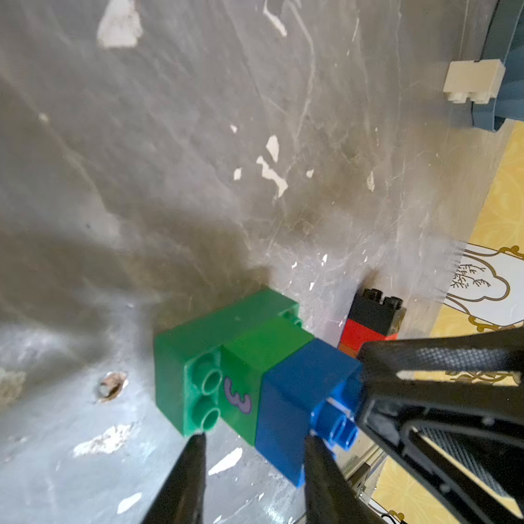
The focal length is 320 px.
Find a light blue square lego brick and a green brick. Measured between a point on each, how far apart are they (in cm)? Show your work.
Light blue square lego brick: at (318, 376), depth ≈ 11.1 cm
Green brick: at (258, 350), depth ≈ 11.7 cm
Difference in the image plane ≈ 2.2 cm
Depth difference = 11.7 - 11.1 = 0.6 cm
Total distance = sqrt(difference in the image plane^2 + depth difference^2) = sqrt(2.2^2 + 0.6^2) = 2.3 cm
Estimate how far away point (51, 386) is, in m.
0.091
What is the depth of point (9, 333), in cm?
7.9
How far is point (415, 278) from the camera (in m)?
0.371
